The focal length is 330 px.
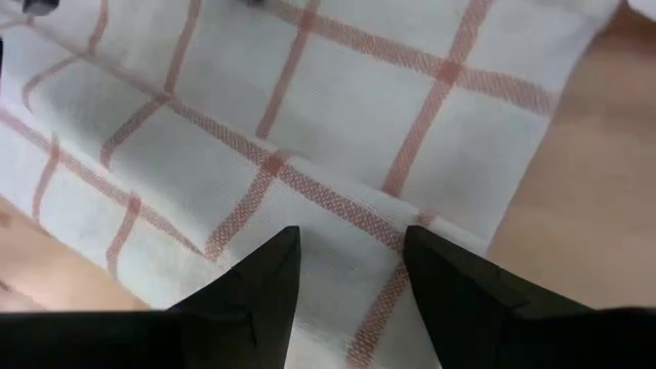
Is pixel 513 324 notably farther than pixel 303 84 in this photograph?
No

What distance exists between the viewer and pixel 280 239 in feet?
0.301

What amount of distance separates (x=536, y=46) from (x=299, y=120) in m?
0.085

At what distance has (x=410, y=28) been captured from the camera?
117 millimetres

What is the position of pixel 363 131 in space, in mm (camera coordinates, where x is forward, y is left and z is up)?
(125, -14, 20)

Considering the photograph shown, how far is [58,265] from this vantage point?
0.662 feet

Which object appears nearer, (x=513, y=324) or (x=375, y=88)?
(x=513, y=324)

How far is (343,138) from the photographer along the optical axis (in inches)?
5.00

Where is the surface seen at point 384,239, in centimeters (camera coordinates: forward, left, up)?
(11.0, -1.9, -1.8)

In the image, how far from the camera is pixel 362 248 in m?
0.111

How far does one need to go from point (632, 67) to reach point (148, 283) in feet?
0.612

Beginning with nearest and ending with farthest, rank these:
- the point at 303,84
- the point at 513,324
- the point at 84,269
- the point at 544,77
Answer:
the point at 513,324 < the point at 544,77 < the point at 303,84 < the point at 84,269

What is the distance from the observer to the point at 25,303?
21.5 centimetres

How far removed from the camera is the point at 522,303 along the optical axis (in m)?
0.059

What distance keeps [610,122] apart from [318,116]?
96 millimetres

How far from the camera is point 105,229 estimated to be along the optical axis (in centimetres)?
14.4

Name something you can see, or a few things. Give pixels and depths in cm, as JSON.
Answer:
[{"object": "fold ridge", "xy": [338, 200], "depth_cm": 11.6}]

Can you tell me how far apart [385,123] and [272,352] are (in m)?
0.085
